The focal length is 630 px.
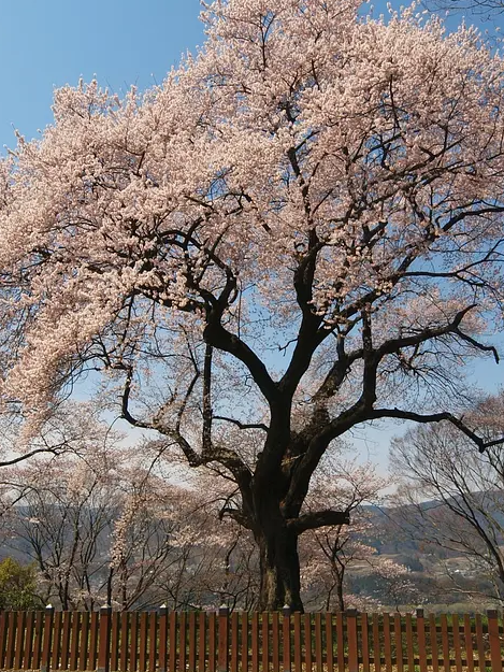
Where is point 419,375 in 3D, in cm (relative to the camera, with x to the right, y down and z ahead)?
(420, 100, 1571)

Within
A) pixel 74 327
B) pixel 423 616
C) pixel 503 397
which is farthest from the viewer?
pixel 503 397

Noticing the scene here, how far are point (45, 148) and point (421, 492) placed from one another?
16725 millimetres

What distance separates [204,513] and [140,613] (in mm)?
14839

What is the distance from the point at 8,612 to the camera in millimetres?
10224

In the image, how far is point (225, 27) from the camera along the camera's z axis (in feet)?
51.8

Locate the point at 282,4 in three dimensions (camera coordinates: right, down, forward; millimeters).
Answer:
(716, -7720, 15366)

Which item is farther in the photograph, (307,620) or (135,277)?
(135,277)

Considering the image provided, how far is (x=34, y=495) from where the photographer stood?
2752 centimetres

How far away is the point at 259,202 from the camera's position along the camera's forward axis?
13248 millimetres

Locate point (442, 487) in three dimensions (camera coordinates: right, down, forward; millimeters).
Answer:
(6755, 5383, 22021)

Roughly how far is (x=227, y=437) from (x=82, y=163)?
12.8 m

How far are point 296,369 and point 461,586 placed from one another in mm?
17649

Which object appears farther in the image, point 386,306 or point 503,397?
point 503,397

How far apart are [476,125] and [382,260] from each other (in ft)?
11.9

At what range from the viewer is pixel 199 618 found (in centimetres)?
924

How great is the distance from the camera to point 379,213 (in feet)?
42.6

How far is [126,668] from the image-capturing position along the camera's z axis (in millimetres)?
9382

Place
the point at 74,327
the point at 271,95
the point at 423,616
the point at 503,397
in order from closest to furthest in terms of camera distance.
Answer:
1. the point at 423,616
2. the point at 74,327
3. the point at 271,95
4. the point at 503,397

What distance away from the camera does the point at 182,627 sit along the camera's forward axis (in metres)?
9.24

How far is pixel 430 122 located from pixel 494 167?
176 centimetres

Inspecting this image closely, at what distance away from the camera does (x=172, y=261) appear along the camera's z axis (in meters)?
13.7

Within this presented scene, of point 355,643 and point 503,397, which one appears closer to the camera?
point 355,643
